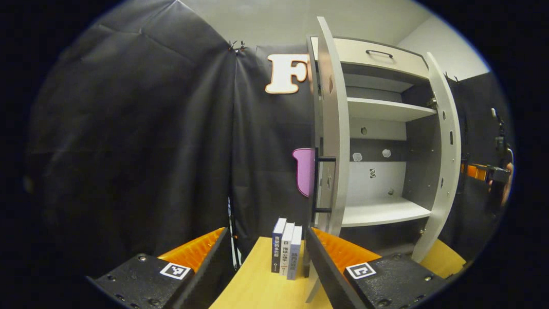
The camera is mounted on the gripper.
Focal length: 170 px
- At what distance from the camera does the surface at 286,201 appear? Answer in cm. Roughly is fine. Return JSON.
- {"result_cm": 87}
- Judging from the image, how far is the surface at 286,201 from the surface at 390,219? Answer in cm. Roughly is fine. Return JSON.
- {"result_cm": 56}
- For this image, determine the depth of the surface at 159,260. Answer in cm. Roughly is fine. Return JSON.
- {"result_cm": 6}
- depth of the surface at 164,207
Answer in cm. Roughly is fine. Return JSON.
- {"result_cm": 42}
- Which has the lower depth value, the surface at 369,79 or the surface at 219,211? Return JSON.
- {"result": "surface at 369,79"}
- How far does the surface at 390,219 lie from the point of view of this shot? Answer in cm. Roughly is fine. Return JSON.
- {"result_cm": 42}
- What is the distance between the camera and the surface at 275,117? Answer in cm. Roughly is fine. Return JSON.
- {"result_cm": 85}
